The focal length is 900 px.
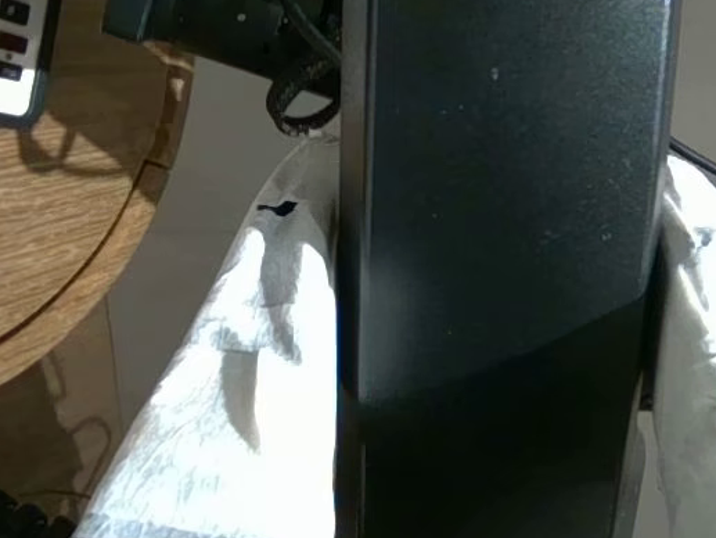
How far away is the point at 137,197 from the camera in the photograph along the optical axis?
538 millimetres

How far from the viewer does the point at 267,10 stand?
37.7cm

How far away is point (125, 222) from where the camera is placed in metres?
0.53

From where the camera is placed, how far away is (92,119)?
0.52m

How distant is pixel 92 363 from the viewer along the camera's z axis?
135.6 cm

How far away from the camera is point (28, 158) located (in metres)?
0.48

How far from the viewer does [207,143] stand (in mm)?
1128

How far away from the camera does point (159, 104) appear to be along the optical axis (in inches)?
21.90

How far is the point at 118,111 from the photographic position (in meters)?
0.53
